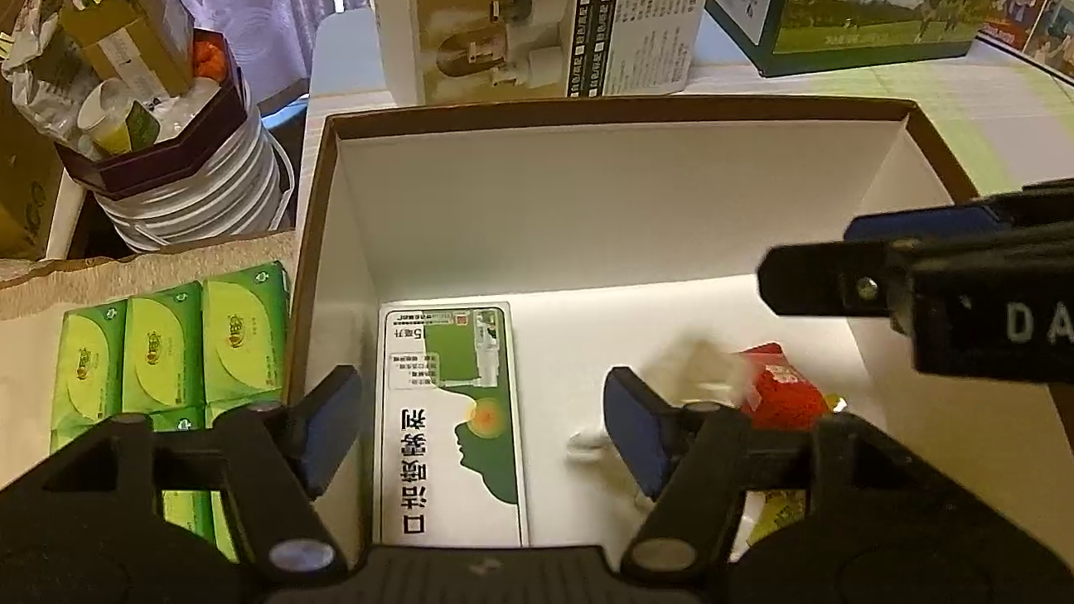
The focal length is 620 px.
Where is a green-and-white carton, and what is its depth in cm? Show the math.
Position in the image: (452, 424)
Opposite edges: (377, 427), (515, 423)
Apparent span = sqrt((515 - 377)^2 + (427 - 423)^2) = 138 px
Physical span ≈ 5.0 cm
Distance = focal length * physical span / apparent span = 620 * 5.0 / 138 = 22.5 cm
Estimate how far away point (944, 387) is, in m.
0.192
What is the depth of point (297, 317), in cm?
15.5
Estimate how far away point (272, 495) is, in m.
0.072
